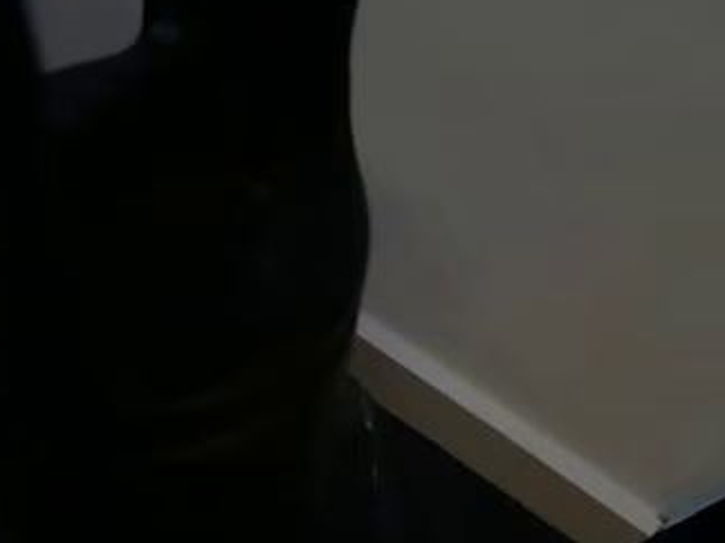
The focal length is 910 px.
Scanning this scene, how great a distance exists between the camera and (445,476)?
0.315 feet

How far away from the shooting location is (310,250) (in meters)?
0.073

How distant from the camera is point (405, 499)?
0.078 m

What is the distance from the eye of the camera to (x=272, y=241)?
0.228 ft

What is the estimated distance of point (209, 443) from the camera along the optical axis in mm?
71

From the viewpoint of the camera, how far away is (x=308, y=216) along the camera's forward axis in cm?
7.2

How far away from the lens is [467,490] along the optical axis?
0.302ft

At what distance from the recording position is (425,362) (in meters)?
0.735
